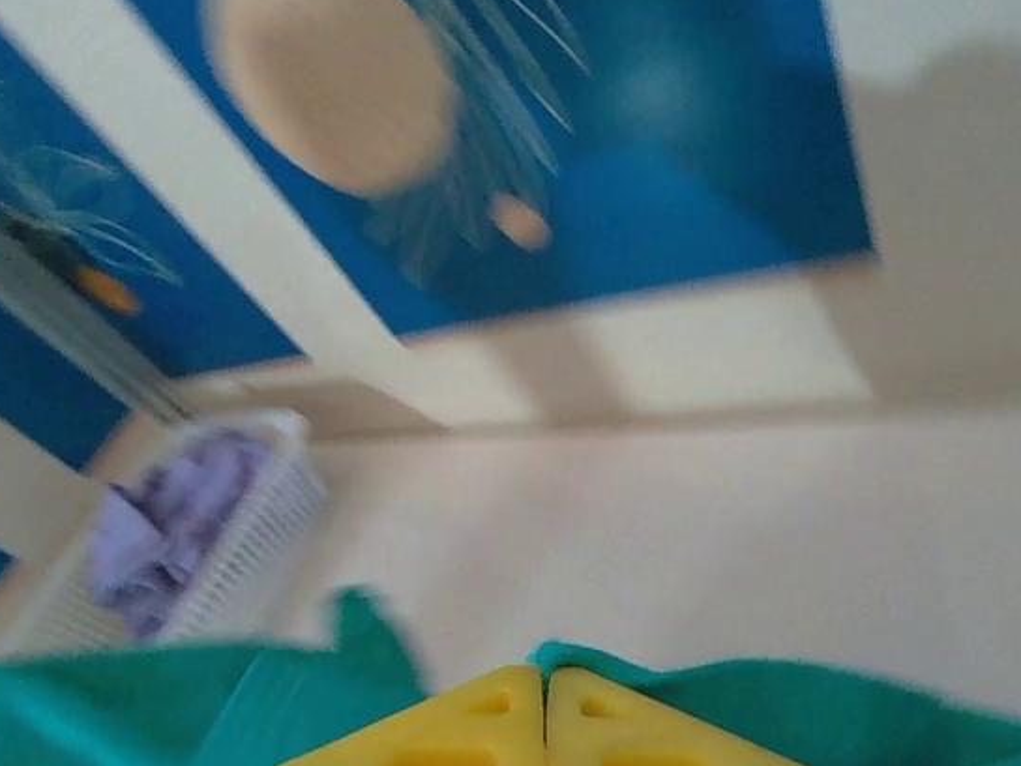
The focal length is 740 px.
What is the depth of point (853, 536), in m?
0.49
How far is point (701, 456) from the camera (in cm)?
59.7
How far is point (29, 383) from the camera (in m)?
0.79
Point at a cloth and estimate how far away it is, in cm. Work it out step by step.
Position in the image: (162, 525)
Edges: (107, 606), (212, 433)
Span in the image = sqrt((212 - 107)^2 + (606 - 433)^2) = 202 px
True span: about 20.5 cm
Distance from the camera = focal length * true span / span in the image = 740 * 20.5 / 202 = 75.1 cm
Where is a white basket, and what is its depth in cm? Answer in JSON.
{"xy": [233, 594], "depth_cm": 66.3}
